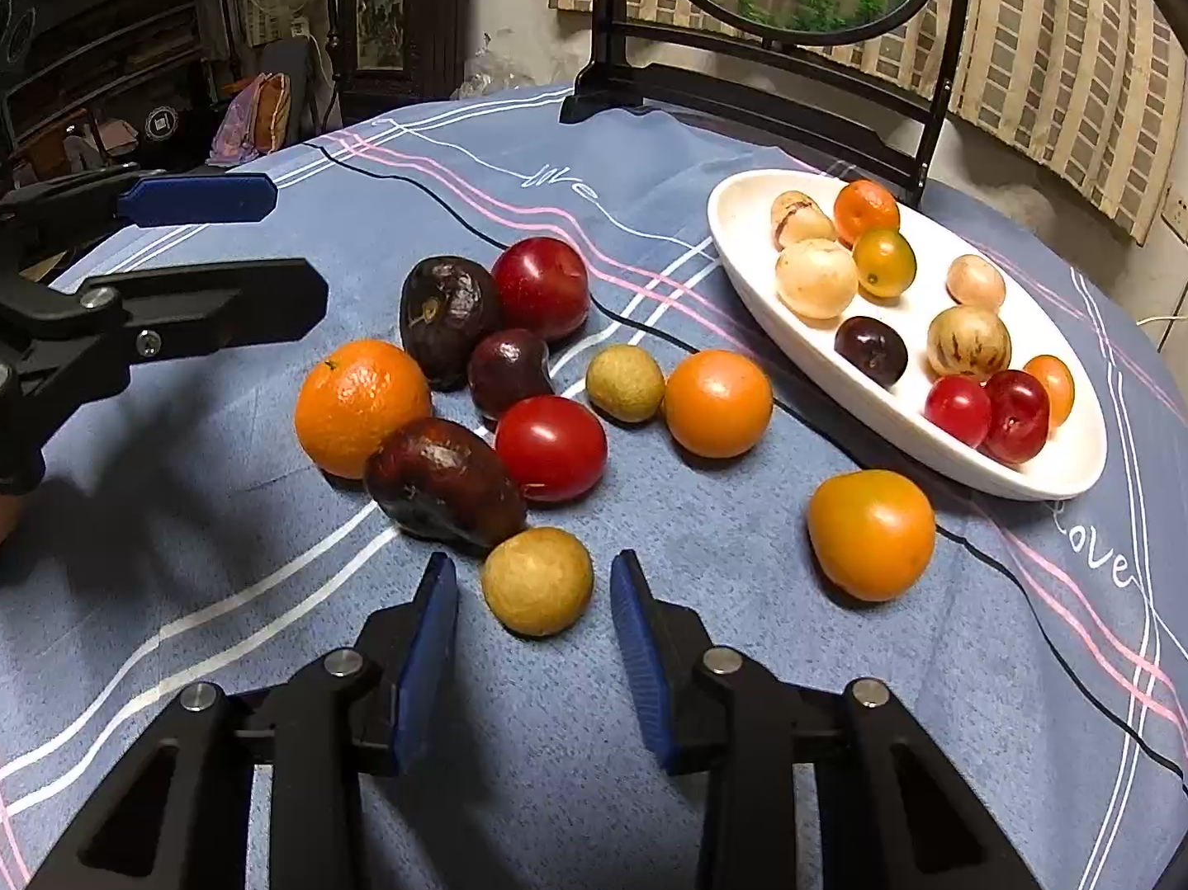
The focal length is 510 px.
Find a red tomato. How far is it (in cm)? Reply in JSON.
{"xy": [550, 449], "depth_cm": 13.7}
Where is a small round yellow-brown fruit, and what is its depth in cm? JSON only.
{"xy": [537, 581], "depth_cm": 11.4}
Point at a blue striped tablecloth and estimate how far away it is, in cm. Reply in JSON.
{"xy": [631, 847], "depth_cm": 8.5}
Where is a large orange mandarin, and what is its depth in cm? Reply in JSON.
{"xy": [362, 408], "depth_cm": 13.5}
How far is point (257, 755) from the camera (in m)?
0.061
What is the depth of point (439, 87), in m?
1.255
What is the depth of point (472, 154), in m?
0.340
